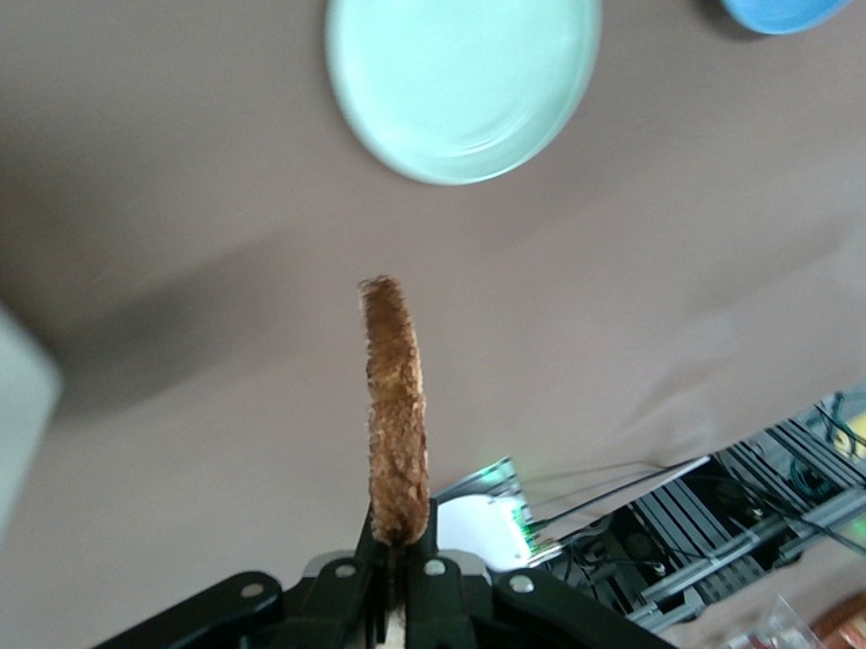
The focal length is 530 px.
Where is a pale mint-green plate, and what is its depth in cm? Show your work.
Location: (455, 88)
Endpoints: (334, 91), (583, 91)
Apparent span = 583 − 334 = 249 px
Real span ≈ 20.3 cm
Distance = focal length × real span ÷ apparent span = 530 × 20.3 ÷ 249 = 43.2 cm
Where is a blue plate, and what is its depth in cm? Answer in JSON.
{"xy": [786, 20], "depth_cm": 45.2}
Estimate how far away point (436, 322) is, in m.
0.534
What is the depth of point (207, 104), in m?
0.364
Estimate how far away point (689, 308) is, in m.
0.648
